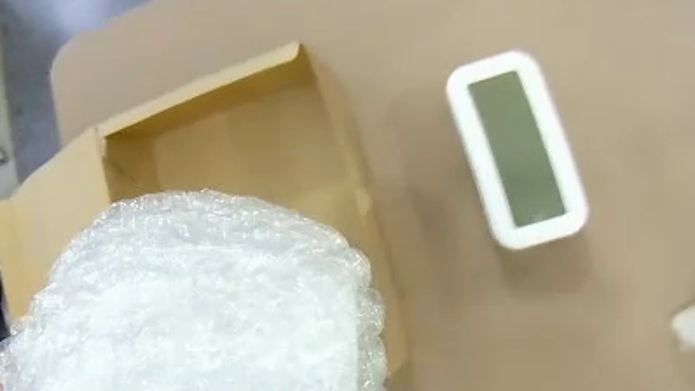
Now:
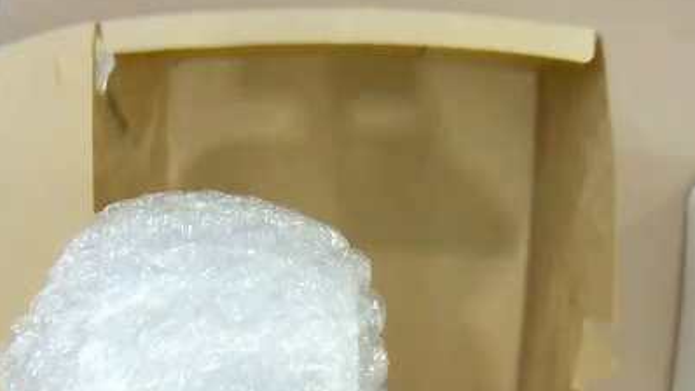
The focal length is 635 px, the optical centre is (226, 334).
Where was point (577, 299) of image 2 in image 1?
[359, 176]
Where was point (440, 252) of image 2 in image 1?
[314, 190]
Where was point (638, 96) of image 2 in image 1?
[403, 57]
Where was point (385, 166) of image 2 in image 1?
[270, 156]
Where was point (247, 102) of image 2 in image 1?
[193, 147]
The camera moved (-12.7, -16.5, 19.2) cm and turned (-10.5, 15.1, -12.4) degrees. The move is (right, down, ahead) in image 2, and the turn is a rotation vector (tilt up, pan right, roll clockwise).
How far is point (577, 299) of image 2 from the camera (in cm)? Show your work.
Match in image 1: (359, 176)
Lens distortion: too large to triangulate
Depth ≈ 22.6 cm
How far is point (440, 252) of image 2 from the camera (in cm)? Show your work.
Match in image 1: (314, 190)
Lens distortion: too large to triangulate
Depth ≈ 29.0 cm
